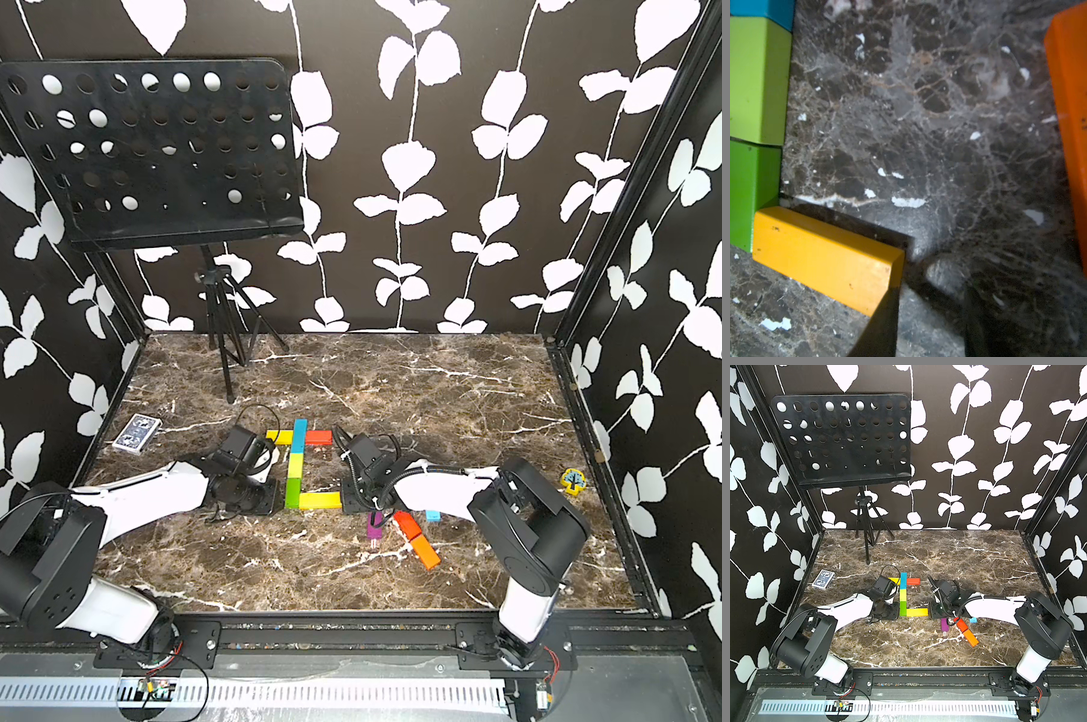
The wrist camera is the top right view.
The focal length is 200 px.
Prompt: how much do we translate the arm in the plane at right angles to the fingers to target the yellow bar at (828, 260)
Response: Left 51 mm and up 10 mm

Prompt: How far does the arm still need to advance before the fingertips are even with the yellow bar at (828, 260)?
Response: 12 mm

